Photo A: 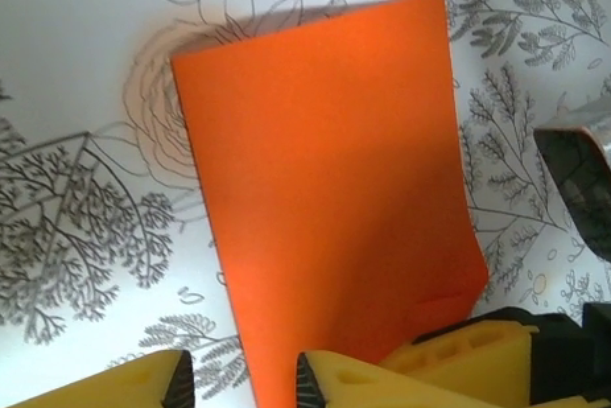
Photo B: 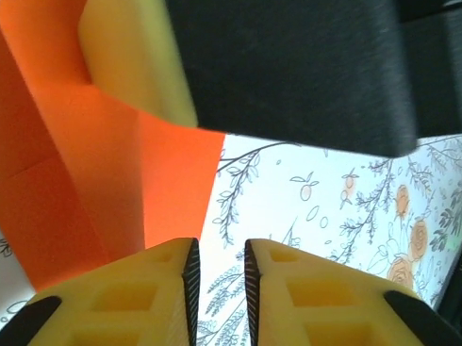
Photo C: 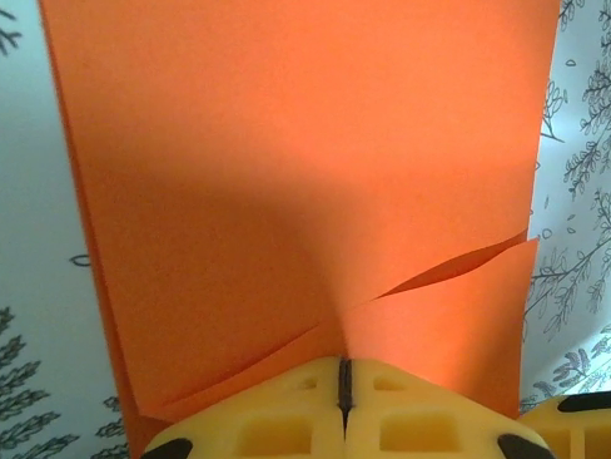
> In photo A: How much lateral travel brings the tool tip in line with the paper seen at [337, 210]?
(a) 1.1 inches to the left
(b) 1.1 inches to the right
b
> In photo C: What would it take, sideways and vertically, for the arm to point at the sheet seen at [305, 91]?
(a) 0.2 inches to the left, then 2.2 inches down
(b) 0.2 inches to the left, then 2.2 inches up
b
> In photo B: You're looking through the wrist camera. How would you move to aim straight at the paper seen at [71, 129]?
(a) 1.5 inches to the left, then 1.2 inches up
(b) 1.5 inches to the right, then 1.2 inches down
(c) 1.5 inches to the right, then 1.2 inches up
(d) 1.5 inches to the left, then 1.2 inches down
a
